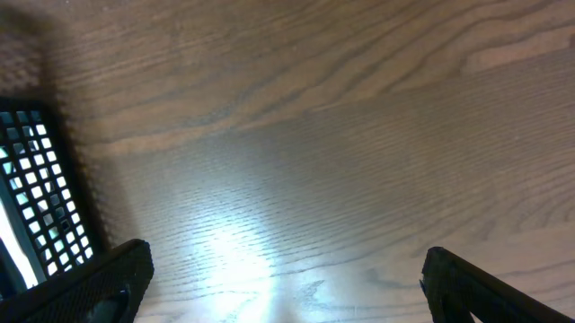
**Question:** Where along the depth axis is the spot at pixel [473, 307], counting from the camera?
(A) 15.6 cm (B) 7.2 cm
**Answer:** B

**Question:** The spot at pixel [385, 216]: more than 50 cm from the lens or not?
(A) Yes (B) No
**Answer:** B

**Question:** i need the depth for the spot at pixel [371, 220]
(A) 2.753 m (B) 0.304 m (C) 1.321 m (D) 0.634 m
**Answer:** B

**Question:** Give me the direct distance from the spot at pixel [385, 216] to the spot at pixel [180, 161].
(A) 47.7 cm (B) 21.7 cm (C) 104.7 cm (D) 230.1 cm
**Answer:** B

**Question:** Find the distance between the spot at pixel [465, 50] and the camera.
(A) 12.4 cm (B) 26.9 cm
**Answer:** B

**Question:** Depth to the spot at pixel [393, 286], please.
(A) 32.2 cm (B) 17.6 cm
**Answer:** A

